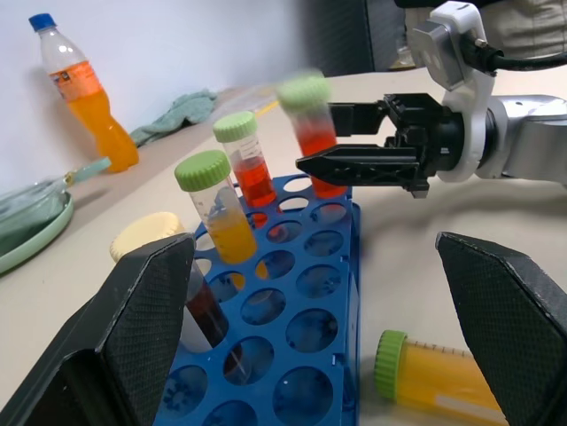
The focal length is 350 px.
I'd like the distance from the camera to the point at (180, 299). A rough figure will do. Spell it out. nine centimetres
Depth estimate for the point at (351, 116), please. A rough figure will do. Spell it out. twenty-nine centimetres
Estimate the distance from the camera to the point at (521, 374). A rough figure will do. Spell it out. seven centimetres
From the camera, how far is the point at (254, 251)? A rough figure will do. Spell it out. twenty-five centimetres
What is the direct line distance between the point at (412, 339) and the point at (351, 116)? A rough figure will do. Spell it out. eighteen centimetres
